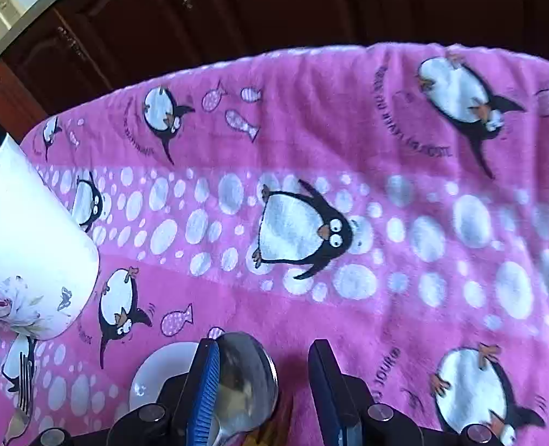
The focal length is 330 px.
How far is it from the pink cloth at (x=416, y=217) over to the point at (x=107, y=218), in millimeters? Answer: 214 millimetres.
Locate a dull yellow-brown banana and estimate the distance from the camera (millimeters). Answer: Not visible.
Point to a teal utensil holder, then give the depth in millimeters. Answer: Teal utensil holder not visible.
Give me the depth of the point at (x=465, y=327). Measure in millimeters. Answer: 115 millimetres.
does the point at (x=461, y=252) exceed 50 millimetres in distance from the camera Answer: Yes.
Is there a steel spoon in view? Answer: Yes.
